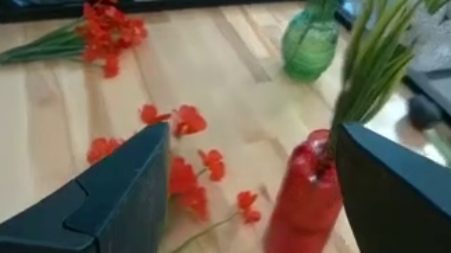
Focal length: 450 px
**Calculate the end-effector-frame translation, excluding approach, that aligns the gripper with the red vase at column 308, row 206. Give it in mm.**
Right by 56 millimeters; down by 162 millimeters

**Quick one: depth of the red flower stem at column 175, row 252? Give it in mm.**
387 millimeters

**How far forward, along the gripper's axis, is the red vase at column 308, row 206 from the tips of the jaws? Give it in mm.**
187 millimeters

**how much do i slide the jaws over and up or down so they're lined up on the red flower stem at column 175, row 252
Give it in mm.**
Left by 50 millimeters; down by 228 millimeters

